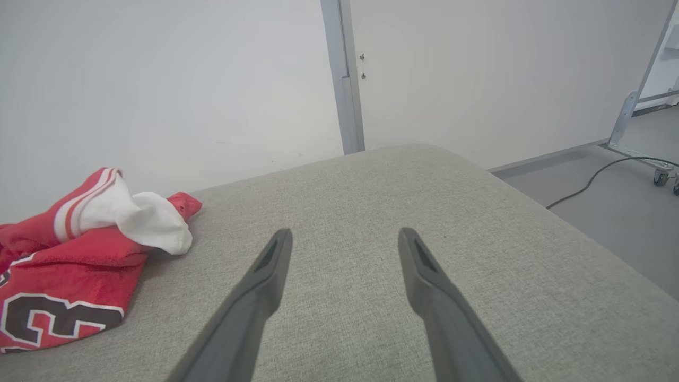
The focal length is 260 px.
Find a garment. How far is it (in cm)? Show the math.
Position in the image: (74, 248)
Edge pixels: (57, 201), (122, 317)
Span in pixels = sqrt((122 - 57)^2 + (317 - 201)^2) = 133 px
Actual span: about 10.3 cm
Depth = focal length * actual span / span in pixels = 260 * 10.3 / 133 = 20.1 cm
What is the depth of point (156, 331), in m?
0.20
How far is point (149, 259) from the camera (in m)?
0.27
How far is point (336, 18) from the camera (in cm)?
49.8
